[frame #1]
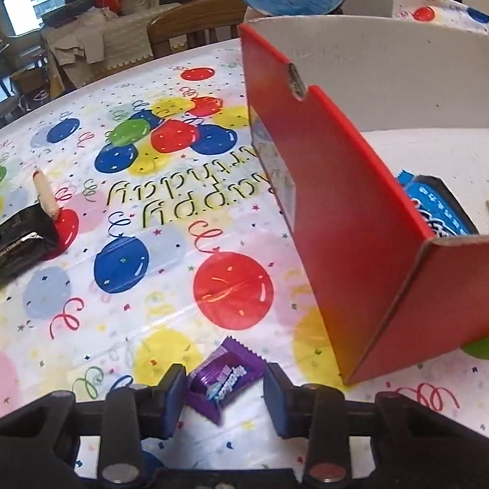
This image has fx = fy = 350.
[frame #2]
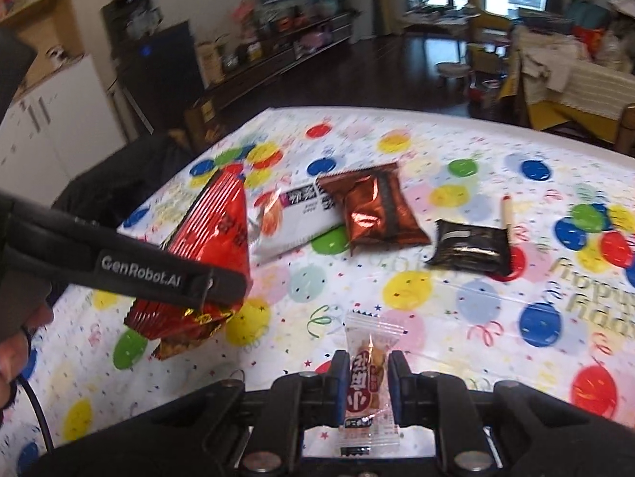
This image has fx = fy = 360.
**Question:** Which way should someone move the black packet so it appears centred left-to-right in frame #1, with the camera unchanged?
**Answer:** right

